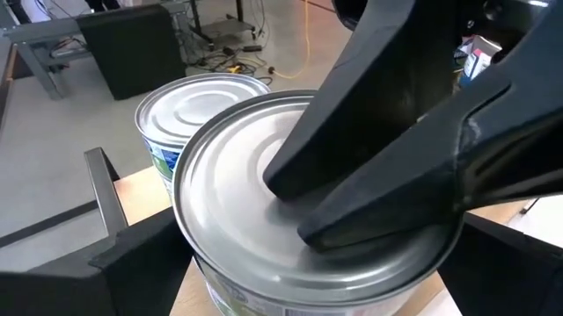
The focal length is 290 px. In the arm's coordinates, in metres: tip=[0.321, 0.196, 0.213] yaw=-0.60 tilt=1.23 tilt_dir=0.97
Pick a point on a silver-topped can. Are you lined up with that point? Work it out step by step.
Silver-topped can: pixel (270, 277)
Where the gripper would land, going straight down: (310, 210)
Gap right in the picture ≈ -0.014 m
Gap up in the picture ≈ -0.036 m
Picture right, in the arm's axes = (cos(yaw), sin(yaw)) = (cos(-0.60), sin(-0.60)) = (0.825, -0.565)
Picture up, in the arm's axes = (-sin(yaw), cos(yaw)) = (0.565, 0.825)
Move = gap right * picture right + gap up * picture up = -0.014 * (0.825, -0.565) + (-0.036) * (0.565, 0.825) = (-0.032, -0.022) m
Goal = tip + move = (0.321, 0.196) + (-0.032, -0.022) = (0.289, 0.174) m
Distance to move = sqrt((-0.032)^2 + (-0.022)^2) = 0.039 m
Lined up (within 0.02 m)? 0.039 >= 0.02, so no
